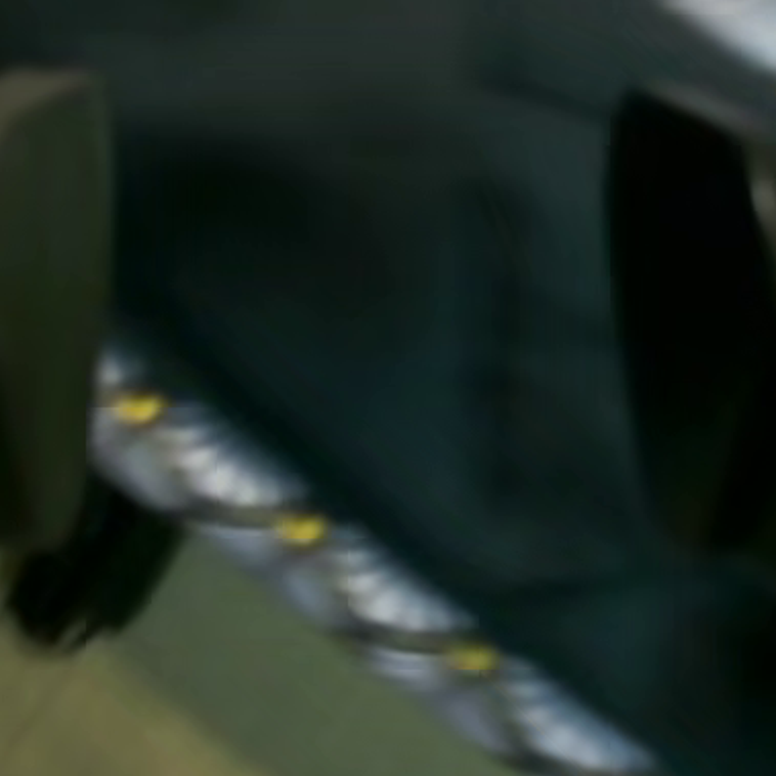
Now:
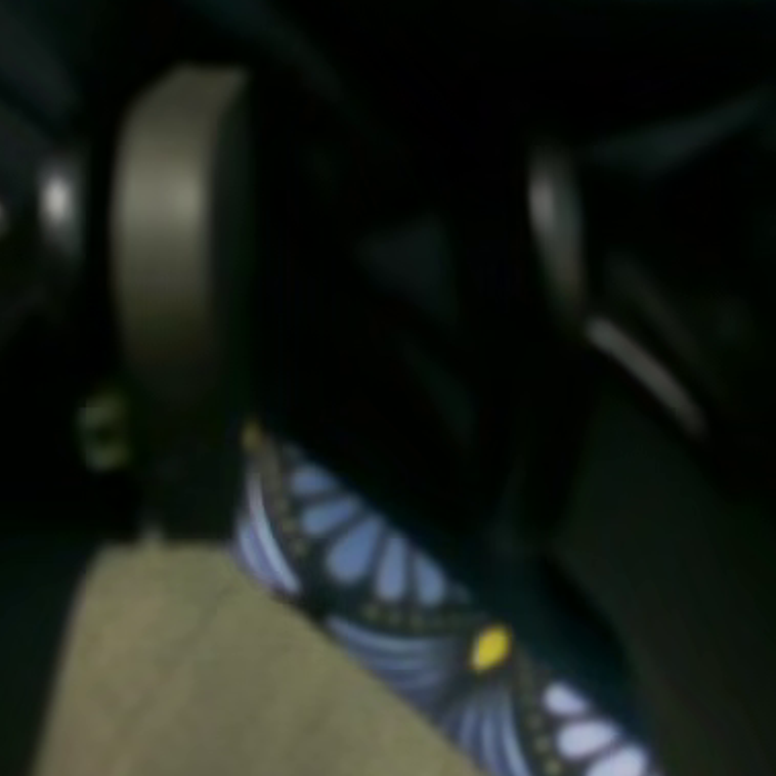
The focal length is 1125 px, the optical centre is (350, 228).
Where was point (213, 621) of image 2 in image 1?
[3, 757]
